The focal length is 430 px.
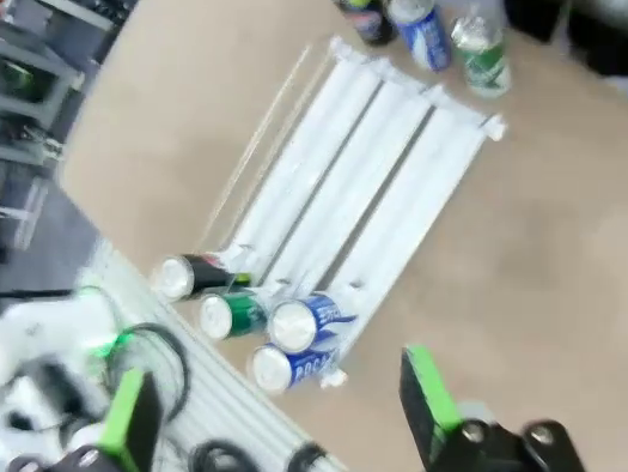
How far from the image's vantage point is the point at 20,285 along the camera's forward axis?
2.455 meters

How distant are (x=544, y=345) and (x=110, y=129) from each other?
79.2 centimetres

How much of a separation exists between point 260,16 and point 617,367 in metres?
0.689

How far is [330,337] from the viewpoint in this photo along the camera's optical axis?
450 millimetres

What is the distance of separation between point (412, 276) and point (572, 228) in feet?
0.649

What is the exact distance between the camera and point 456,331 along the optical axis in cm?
48.1

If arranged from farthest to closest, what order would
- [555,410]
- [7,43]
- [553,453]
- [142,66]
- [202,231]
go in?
[7,43] → [142,66] → [202,231] → [555,410] → [553,453]

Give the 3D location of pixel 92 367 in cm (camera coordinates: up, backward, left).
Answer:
(-29.3, -86.6, 49.9)

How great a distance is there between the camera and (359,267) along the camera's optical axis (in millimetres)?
527

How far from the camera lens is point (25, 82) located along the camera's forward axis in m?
2.042

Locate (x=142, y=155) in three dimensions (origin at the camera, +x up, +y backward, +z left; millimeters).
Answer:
(141, -709, 296)

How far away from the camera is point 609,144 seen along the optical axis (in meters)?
0.414

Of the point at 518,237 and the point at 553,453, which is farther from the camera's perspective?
the point at 518,237

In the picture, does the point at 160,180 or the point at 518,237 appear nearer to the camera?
the point at 518,237

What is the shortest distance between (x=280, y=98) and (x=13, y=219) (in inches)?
109.30

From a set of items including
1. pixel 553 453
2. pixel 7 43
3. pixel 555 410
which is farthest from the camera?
pixel 7 43

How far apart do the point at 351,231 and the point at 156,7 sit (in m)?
0.590

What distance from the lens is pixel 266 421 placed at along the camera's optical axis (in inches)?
29.43

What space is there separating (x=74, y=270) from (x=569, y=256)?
2.394 m

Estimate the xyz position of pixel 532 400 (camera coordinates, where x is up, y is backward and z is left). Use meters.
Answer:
(-0.188, -0.435, -0.253)

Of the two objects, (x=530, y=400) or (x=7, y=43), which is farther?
(x=7, y=43)

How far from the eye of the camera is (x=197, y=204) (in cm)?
65.0

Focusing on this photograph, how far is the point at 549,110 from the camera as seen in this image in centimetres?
44.6
